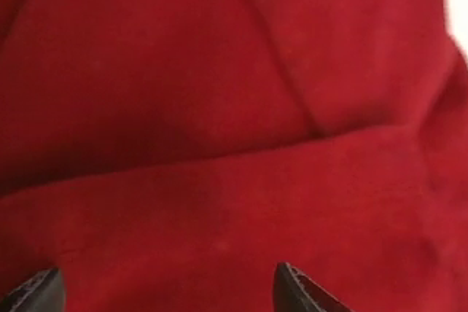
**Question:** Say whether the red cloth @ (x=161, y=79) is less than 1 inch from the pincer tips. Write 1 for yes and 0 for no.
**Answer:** 0

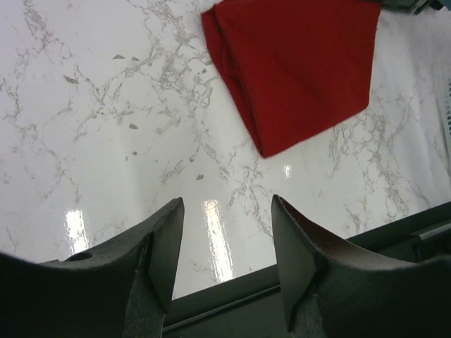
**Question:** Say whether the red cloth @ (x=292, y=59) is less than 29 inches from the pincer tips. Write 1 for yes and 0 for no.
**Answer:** 1

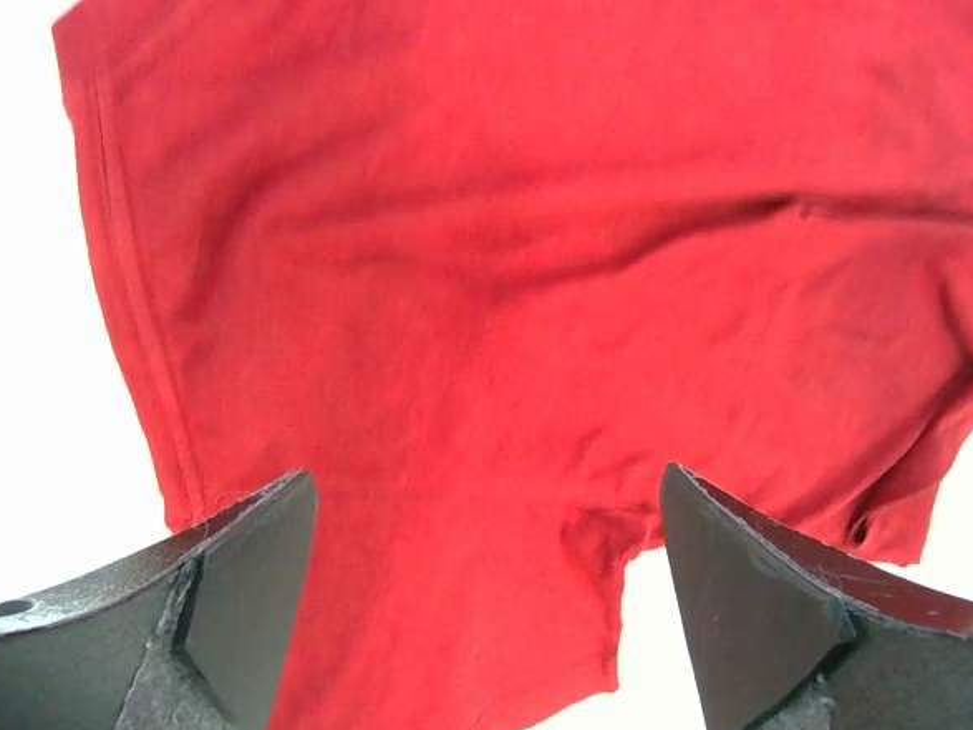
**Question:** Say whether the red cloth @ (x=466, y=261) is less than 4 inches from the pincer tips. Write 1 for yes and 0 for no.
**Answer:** 0

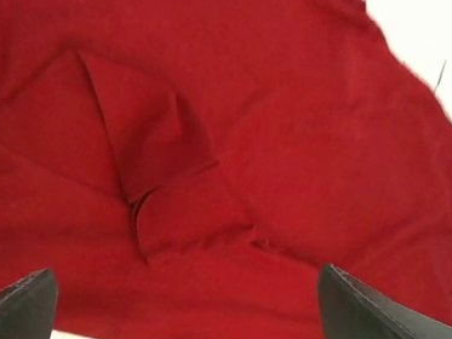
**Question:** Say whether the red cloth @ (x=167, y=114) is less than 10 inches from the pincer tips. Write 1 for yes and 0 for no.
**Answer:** 1

